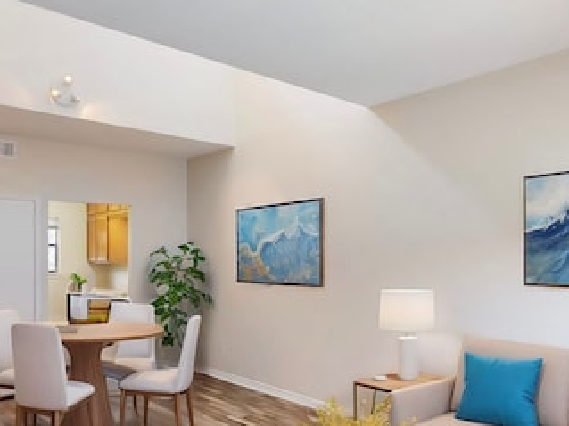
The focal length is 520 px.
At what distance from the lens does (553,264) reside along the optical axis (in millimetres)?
3355

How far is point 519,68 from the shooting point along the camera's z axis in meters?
3.61

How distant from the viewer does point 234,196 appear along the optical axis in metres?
5.74

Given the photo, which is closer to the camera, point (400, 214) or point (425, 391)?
point (425, 391)

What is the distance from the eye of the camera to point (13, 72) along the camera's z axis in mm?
4115

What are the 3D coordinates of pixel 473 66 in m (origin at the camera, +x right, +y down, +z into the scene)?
(1.20, -0.93, 3.61)

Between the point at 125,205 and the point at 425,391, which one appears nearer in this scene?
the point at 425,391

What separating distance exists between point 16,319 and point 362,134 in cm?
335

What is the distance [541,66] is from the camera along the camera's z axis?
3512 millimetres

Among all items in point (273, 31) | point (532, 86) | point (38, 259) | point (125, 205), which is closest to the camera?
point (273, 31)

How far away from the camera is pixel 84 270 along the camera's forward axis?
7562 mm

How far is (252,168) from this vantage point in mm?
5549

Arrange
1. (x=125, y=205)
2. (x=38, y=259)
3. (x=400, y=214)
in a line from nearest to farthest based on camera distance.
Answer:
(x=400, y=214) < (x=38, y=259) < (x=125, y=205)

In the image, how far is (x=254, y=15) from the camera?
2738mm

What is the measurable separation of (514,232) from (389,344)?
129cm

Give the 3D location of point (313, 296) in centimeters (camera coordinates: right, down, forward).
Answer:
(25, 79, 483)

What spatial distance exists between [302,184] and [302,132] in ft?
1.61

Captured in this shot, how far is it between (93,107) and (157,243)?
1985 millimetres

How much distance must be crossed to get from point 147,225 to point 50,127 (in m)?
1.68

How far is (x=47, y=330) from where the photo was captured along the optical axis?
10.3ft

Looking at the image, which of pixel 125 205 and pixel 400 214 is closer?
pixel 400 214

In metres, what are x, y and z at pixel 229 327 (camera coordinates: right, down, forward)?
(-0.63, 1.28, 5.69)

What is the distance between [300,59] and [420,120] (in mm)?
1239
